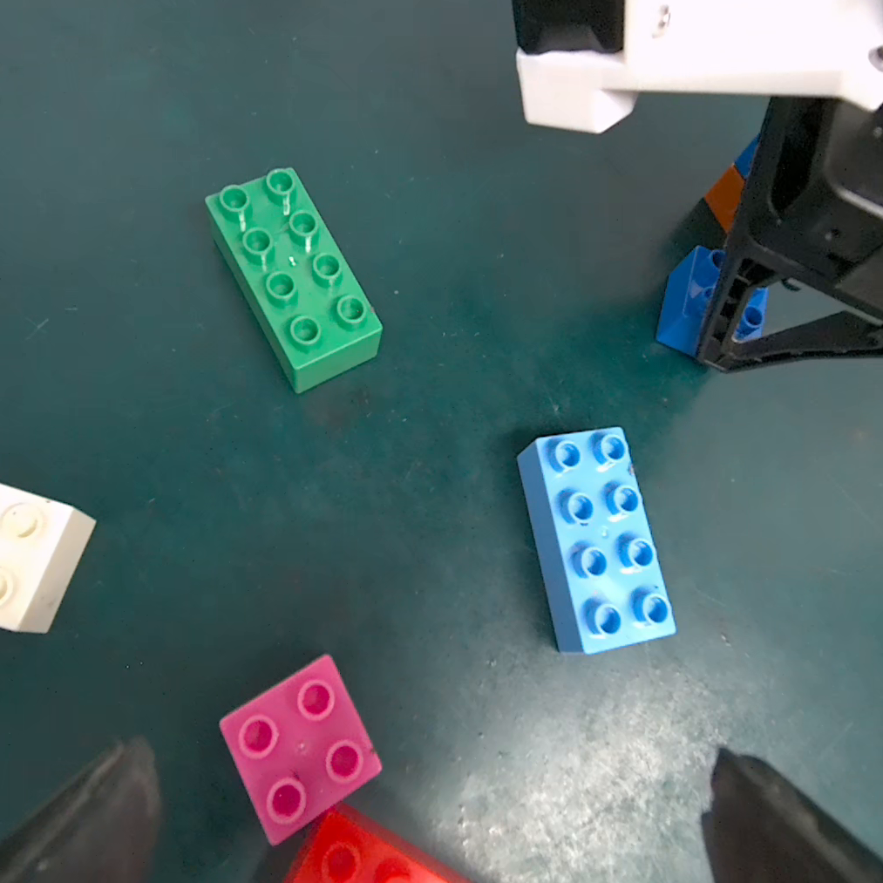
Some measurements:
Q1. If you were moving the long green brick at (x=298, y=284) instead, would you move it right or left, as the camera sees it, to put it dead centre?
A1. right

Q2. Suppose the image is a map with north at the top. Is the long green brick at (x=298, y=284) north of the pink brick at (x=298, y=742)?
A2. yes

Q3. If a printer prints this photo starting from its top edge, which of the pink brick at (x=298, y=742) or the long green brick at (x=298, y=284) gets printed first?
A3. the long green brick

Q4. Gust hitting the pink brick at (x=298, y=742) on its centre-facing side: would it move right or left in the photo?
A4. left

